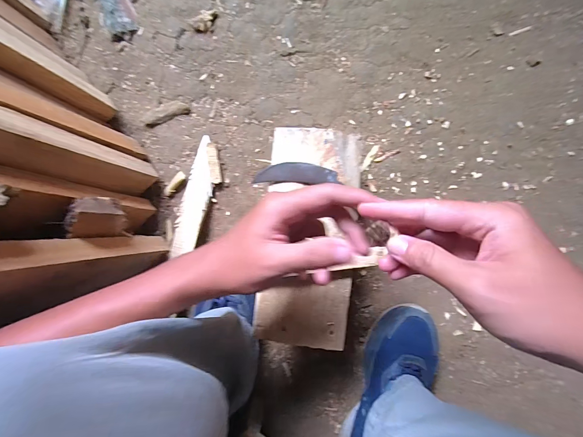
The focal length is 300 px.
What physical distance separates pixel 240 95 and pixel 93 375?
18.52 inches

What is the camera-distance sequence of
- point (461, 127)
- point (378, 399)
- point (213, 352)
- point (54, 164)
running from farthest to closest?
point (461, 127) > point (378, 399) > point (54, 164) > point (213, 352)

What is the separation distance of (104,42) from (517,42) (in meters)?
0.691

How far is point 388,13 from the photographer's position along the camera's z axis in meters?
0.486

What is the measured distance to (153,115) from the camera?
50.4 centimetres

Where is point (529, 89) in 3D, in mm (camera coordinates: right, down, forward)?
(394, -213, 493)

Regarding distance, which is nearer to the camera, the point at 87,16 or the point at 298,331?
the point at 298,331

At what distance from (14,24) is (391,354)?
2.315 ft

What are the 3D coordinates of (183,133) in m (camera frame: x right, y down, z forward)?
(-0.183, -0.144, 0.505)

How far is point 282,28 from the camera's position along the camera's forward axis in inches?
19.31

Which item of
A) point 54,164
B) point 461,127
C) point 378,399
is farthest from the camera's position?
point 461,127

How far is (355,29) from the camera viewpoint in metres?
0.490

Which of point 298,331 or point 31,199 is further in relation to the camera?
point 298,331

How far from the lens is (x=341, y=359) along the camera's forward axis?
0.509 meters

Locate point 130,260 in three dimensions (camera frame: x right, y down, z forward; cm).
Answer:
(-21.6, 5.7, 40.1)

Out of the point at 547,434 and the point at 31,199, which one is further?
the point at 547,434

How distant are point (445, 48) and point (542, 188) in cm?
28.1

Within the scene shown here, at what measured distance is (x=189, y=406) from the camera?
15.1 cm

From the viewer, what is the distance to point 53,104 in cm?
35.7

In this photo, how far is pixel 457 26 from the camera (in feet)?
1.631

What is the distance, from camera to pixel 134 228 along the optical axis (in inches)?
19.14

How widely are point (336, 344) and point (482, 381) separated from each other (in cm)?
32.1
